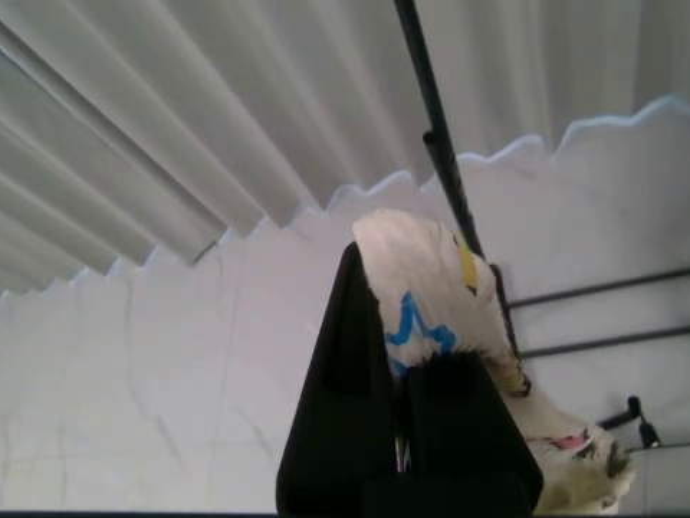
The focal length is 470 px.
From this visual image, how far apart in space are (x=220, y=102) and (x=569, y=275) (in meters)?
1.07

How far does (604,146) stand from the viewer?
138.4 centimetres

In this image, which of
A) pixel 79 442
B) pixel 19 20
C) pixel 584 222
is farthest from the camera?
pixel 79 442

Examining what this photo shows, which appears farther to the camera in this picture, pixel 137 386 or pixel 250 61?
pixel 137 386

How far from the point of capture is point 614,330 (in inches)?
44.10

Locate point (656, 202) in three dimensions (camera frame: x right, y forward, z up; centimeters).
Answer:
(83.1, 124.4, 15.2)

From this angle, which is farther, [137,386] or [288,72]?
[137,386]

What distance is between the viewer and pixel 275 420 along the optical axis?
133.6 centimetres

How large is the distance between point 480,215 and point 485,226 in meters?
0.05

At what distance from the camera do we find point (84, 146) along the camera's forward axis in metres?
1.40

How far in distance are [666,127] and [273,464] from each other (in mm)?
1457

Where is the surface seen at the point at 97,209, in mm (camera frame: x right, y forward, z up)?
(-900, 1679, 180)

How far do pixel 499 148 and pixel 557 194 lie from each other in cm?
25.0

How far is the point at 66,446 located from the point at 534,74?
188.6 centimetres

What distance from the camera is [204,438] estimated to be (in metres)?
1.39

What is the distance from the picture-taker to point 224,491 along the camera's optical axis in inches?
50.34

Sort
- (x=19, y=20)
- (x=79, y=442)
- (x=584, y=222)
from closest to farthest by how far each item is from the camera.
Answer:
(x=19, y=20) < (x=584, y=222) < (x=79, y=442)

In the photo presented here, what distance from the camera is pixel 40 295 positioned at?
2.08 meters

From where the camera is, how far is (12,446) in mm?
1666

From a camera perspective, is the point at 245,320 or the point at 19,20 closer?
the point at 19,20

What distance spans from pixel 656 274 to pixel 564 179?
38.1 centimetres

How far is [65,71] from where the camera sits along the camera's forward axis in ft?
3.89

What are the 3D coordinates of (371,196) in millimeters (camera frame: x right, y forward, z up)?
(95, 1644, 218)
